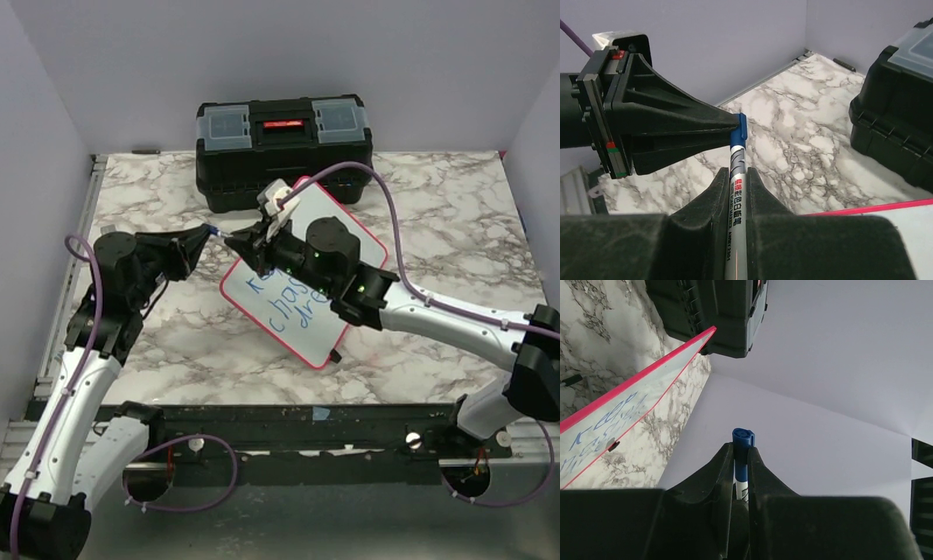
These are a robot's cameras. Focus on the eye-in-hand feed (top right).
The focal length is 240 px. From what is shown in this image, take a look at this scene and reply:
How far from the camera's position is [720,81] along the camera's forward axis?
67.2cm

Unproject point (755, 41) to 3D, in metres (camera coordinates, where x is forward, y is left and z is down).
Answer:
(0.663, -0.026, -0.275)

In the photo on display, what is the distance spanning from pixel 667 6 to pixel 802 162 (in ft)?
1.399

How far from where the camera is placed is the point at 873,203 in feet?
1.385

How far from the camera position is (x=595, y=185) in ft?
1.831

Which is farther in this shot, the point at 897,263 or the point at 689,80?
the point at 689,80

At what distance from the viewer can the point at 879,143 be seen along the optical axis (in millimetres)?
424

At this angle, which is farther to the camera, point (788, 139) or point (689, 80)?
point (689, 80)

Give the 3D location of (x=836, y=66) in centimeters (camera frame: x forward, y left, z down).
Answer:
(69.0, -26.6, -21.6)

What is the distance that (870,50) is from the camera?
600mm

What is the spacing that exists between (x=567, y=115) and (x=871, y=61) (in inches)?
26.27

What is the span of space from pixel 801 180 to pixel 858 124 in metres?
0.149

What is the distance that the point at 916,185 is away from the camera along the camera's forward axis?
42.1 cm

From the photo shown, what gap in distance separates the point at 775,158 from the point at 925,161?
0.874ft

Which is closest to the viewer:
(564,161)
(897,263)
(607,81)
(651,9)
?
(897,263)

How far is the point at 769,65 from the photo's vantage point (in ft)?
2.452

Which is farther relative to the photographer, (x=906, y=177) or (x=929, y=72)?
(x=906, y=177)

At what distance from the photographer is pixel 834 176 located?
46.8cm

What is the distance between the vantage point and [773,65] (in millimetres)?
756

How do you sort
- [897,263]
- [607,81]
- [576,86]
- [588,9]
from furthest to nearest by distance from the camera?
[588,9], [607,81], [576,86], [897,263]

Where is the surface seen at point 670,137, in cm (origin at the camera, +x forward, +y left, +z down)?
(17.1, 5.5, -0.2)

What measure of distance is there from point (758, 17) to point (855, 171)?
45.5 centimetres

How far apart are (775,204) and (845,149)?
18.10 inches
